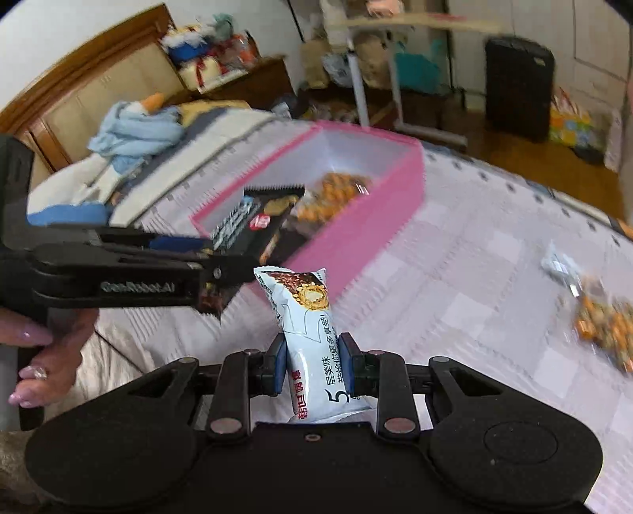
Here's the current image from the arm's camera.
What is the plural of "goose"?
The plural of "goose" is "geese".
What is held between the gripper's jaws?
It is a small, mostly white snack packet.
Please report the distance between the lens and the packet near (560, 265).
Roughly 0.274 meters.
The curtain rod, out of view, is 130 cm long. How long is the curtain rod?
The curtain rod is 130 cm long.
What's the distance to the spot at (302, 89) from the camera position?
Roughly 1.698 meters.
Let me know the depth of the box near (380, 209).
Roughly 0.342 meters.
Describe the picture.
A gripper holds a small snack packet over a bed with a pale checked cover, where an open pink box and more packets lie, with a second gripper and a hand at the left and a cluttered room behind.
